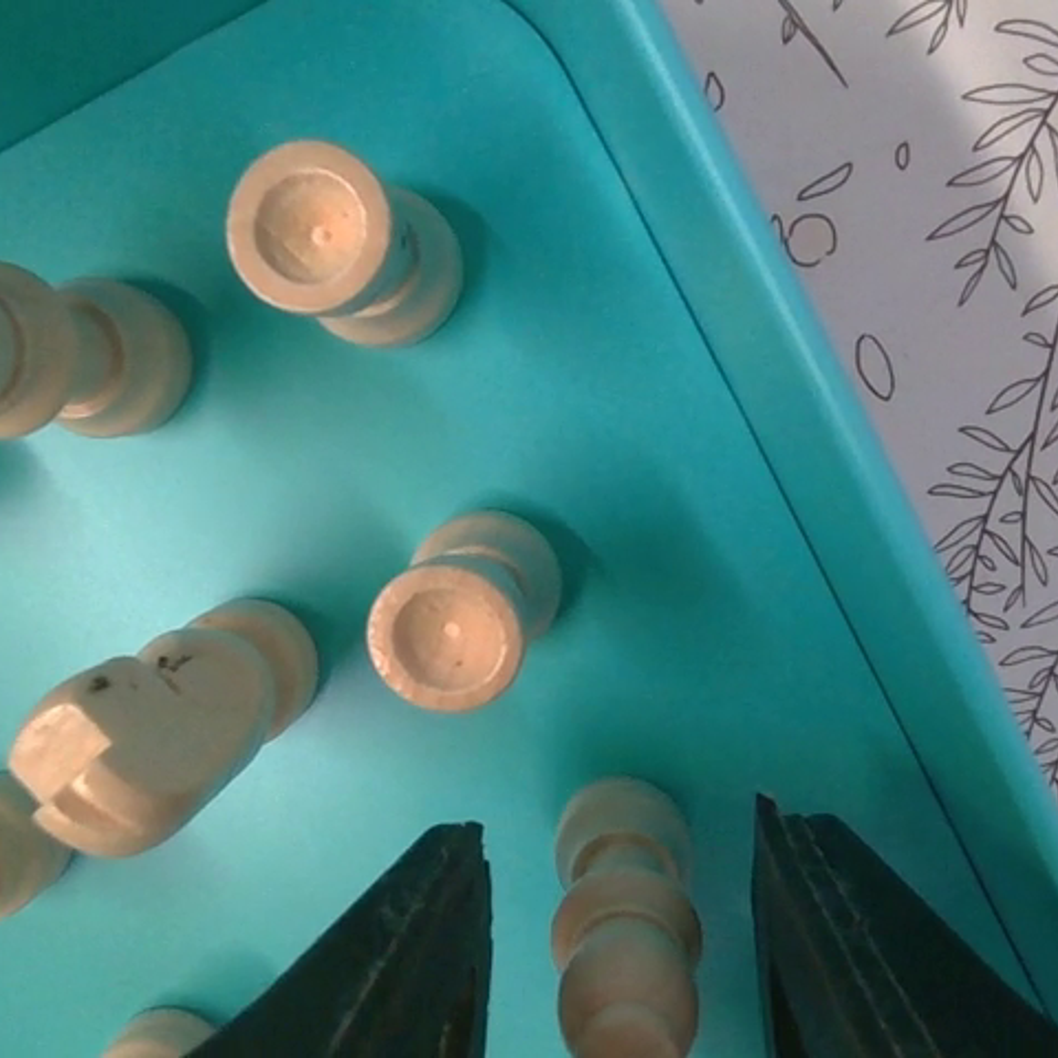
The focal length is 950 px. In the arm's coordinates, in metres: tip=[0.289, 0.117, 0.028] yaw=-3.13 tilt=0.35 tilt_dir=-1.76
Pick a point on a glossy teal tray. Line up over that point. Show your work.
Glossy teal tray: pixel (622, 402)
Spot straight below the gripper: (642, 874)
Error right in the image: about 0.000 m
Error up in the image: about 0.048 m
Image right, in the arm's axes = (cos(yaw), sin(yaw)) = (cos(-3.13), sin(-3.13)) = (-1.000, -0.012)
Image up, in the arm's axes = (-sin(yaw), cos(yaw)) = (0.012, -1.000)
Move = error right * image right + error up * image up = 0.000 * (-1.000, -0.012) + 0.048 * (0.012, -1.000) = (0.001, -0.048) m
Goal = tip + move = (0.289, 0.117) + (0.001, -0.048) = (0.290, 0.069) m
Distance to move = sqrt(0.001^2 + (-0.048)^2) = 0.048 m
Lined up before moving (within 0.02 m)? 0.048 >= 0.02, so no
